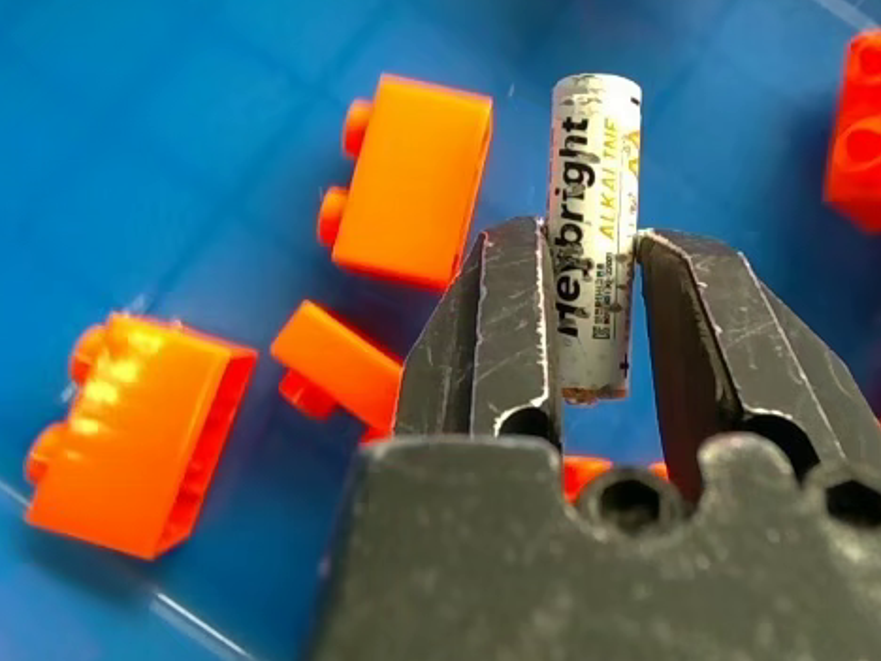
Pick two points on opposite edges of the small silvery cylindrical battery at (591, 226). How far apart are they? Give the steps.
True size ≈ 4.9 cm
Endpoints: (584, 402), (598, 75)
Size in pixels = √((598 − 584)² + (402 − 75)²) = 327 px
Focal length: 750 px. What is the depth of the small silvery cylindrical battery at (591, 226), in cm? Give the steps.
Distance = focal length × true size ÷ size in pixels = 750 × 4.9 ÷ 327 = 11.2 cm
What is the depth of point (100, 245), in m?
0.151
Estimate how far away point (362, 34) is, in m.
0.161
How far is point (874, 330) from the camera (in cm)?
15.3
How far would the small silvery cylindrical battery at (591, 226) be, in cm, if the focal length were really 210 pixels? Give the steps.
Distance = focal length × true size ÷ size in pixels = 210 × 4.9 ÷ 327 = 3.1 cm
